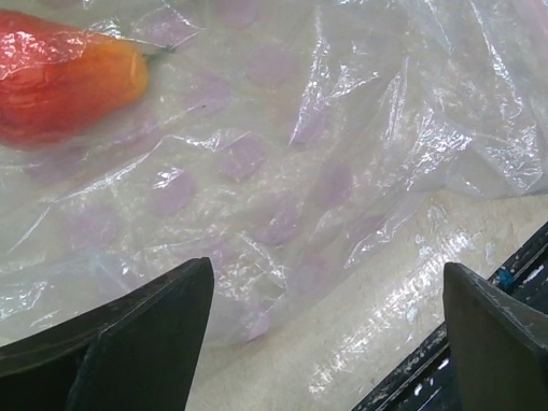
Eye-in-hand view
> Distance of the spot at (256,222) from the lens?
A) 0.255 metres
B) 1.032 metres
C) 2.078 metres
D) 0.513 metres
A
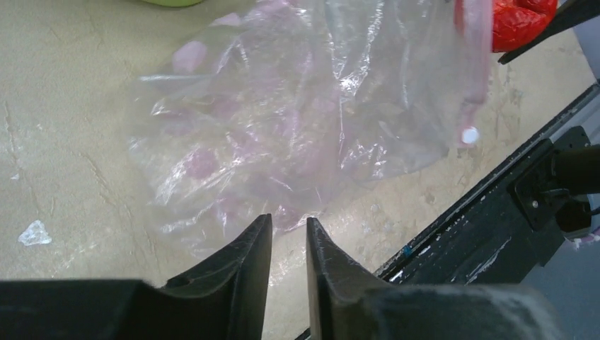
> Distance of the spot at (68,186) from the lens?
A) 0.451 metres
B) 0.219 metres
B
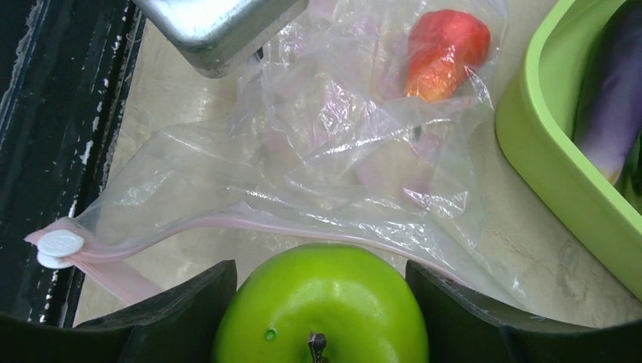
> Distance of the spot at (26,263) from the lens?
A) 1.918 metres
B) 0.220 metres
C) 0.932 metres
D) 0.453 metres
B
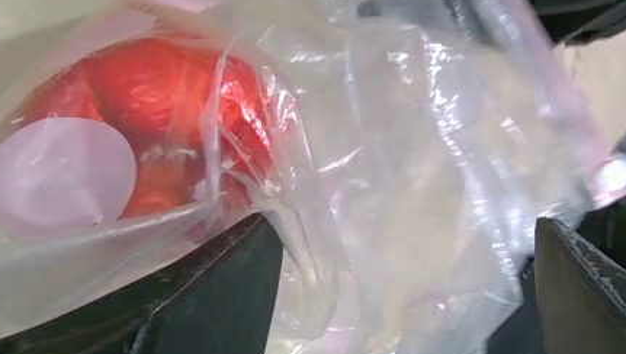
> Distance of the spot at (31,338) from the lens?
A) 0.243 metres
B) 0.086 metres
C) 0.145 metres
B
